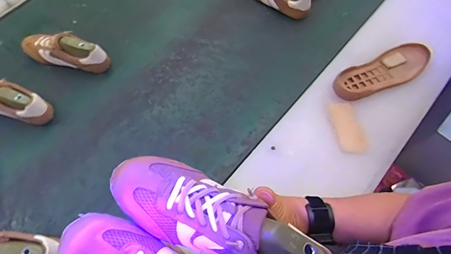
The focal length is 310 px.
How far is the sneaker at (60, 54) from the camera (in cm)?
84.7
